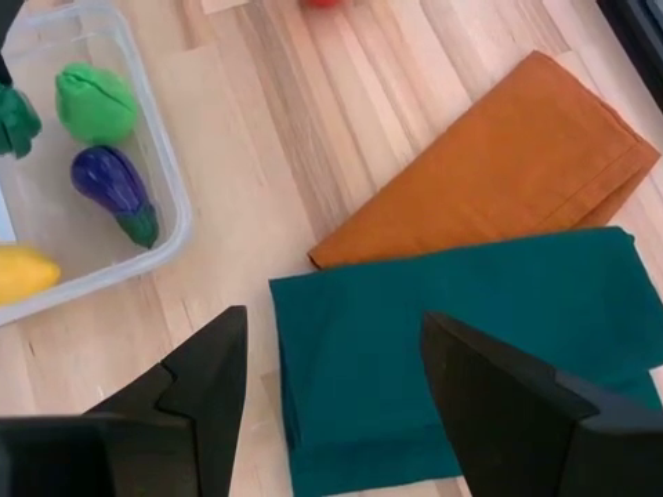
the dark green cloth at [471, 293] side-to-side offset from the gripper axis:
4.1 inches right.
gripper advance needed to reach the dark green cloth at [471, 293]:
6.2 inches.
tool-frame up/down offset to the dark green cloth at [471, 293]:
2.6 inches down.
